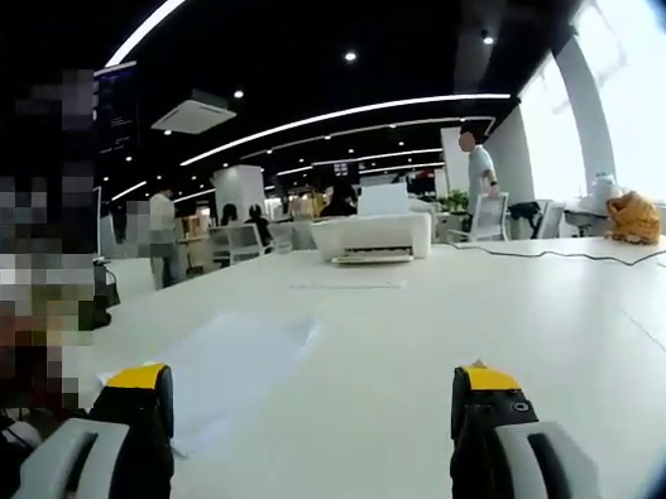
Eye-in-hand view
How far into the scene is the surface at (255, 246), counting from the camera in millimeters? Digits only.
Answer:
3275
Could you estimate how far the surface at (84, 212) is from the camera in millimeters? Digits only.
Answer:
618
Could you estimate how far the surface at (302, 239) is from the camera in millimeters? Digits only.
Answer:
1383
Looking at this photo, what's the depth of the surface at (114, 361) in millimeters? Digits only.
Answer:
288
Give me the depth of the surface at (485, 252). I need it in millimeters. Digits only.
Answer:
825
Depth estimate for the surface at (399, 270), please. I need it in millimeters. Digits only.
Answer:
735
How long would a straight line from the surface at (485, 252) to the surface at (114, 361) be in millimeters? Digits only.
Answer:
1047
